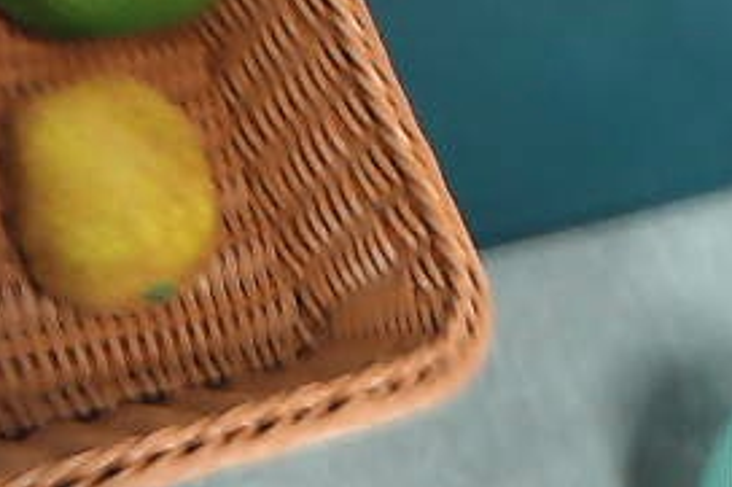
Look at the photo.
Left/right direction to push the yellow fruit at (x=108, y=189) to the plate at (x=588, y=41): right.
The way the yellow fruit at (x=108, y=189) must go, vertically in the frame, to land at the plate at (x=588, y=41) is up.
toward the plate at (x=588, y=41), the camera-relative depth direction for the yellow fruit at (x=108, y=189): farther
